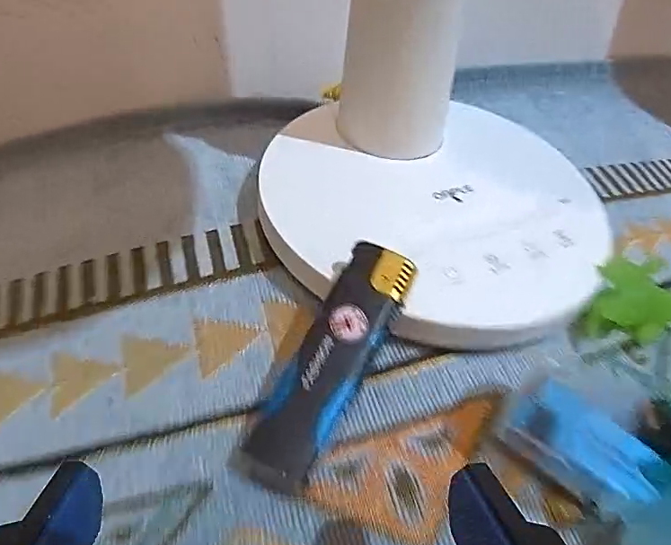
Of the black-and-blue plastic lighter at (x=327, y=366) and point (x=418, y=209), the camera is farther from point (x=418, y=209).
The depth of point (x=325, y=10) is 263 mm.
The distance between the lens and point (x=425, y=106) is 229 mm.
Judging by eye, point (x=72, y=408) is 162 mm from the camera.
Between point (x=490, y=463) and point (x=204, y=77), the nearer to the camera turns out to be point (x=490, y=463).
Seen from the camera, point (x=301, y=431) lies at a depth of 151 mm.
